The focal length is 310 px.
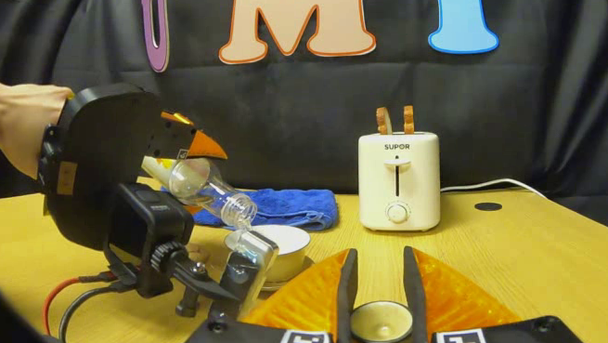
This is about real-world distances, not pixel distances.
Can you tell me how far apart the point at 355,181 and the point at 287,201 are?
0.683 feet

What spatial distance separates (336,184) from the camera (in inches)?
29.12

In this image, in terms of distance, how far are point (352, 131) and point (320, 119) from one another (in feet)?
0.265

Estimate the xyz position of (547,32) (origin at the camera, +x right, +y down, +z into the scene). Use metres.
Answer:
(0.552, -0.354, 0.440)

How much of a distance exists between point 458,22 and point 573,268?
0.610 metres

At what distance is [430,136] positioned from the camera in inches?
15.94

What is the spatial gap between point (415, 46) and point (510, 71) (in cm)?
23.3

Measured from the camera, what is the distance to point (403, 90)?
60.9 cm

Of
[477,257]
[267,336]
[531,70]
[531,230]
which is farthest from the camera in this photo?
[531,70]

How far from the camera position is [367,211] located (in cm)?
47.0

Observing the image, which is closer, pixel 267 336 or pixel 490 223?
pixel 267 336

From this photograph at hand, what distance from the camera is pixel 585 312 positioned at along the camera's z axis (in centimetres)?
14.1

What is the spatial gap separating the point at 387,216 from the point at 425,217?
0.059 meters

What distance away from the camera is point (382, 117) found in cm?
51.3

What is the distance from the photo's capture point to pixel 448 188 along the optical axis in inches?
25.46

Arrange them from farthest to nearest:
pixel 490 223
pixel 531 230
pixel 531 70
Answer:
pixel 531 70, pixel 490 223, pixel 531 230

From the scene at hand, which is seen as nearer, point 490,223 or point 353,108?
point 490,223

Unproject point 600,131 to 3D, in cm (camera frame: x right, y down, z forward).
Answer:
(69.0, -7.3, 43.4)

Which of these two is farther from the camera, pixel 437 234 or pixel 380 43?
pixel 380 43

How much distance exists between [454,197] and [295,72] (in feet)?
1.630

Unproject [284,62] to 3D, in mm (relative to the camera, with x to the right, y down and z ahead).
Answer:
(-56, -284, 656)

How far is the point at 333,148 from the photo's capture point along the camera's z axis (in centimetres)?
70.1

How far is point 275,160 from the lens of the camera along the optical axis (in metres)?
0.761
